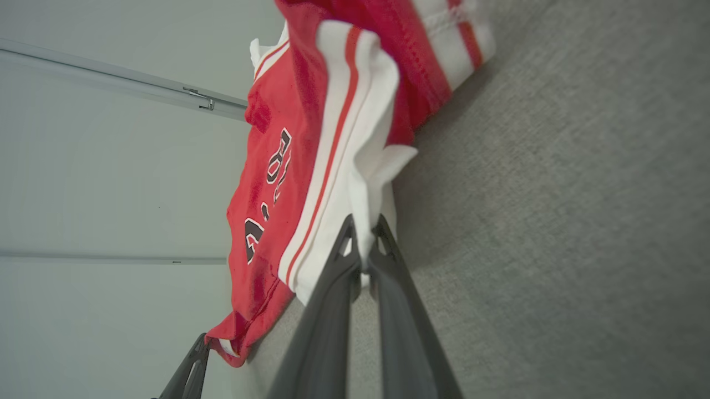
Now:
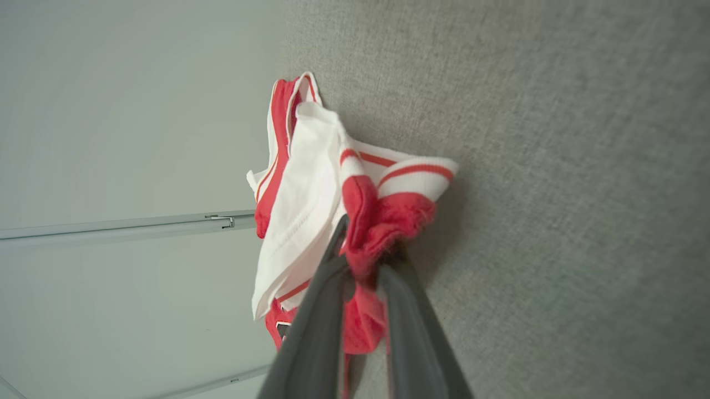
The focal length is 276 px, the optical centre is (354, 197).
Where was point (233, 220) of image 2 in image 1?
[212, 103]
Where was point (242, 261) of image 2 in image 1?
[212, 149]
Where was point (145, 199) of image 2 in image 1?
[119, 41]
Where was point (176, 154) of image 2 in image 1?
[168, 0]
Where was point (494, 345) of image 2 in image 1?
[513, 296]
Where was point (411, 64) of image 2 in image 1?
out of view
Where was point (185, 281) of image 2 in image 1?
[146, 150]
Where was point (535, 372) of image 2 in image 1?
[551, 333]
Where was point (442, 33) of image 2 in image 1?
out of view
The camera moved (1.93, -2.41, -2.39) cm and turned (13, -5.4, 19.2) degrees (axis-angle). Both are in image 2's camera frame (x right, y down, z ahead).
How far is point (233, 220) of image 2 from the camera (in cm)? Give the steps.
Match in image 1: (212, 103)
Lens distortion: small
Corrected for the turn = (212, 103) rotated by (-13, 5.4, -19.2) degrees = (236, 214)
Shift in y = 214 - 220 = -6 px, too small to triangulate
Estimated depth: about 72.2 cm
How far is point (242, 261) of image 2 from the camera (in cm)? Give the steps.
Match in image 1: (212, 149)
Lens distortion: small
Corrected for the turn = (212, 149) rotated by (-13, 5.4, -19.2) degrees = (245, 255)
Shift in y = 255 - 261 = -6 px, too small to triangulate
Estimated depth: about 79.8 cm
